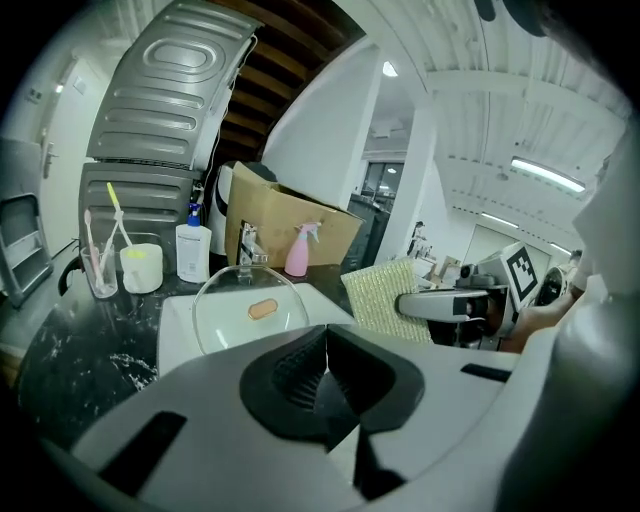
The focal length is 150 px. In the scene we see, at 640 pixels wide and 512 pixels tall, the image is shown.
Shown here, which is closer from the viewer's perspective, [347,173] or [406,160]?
[347,173]

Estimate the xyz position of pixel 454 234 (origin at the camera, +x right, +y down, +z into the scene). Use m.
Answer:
(5.076, -0.712, 4.684)

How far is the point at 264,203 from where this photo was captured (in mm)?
456

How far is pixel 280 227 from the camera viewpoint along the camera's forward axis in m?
0.512

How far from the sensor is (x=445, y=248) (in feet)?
16.042

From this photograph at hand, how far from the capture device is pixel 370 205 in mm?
1324

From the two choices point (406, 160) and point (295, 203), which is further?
point (406, 160)

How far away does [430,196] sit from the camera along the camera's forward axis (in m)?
4.753

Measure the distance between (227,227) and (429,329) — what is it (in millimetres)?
887

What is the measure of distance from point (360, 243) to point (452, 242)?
5.641 metres

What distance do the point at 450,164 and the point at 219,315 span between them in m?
3.966

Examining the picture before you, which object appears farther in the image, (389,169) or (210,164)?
(389,169)

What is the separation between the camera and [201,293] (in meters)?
0.303

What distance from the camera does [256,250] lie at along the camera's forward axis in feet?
1.210

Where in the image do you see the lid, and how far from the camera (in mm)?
(225,299), 345 mm

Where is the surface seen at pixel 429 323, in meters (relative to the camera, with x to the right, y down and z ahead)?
(0.131, 0.086, 0.152)

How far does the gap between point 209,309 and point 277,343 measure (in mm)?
350

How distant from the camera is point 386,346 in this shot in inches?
2.56
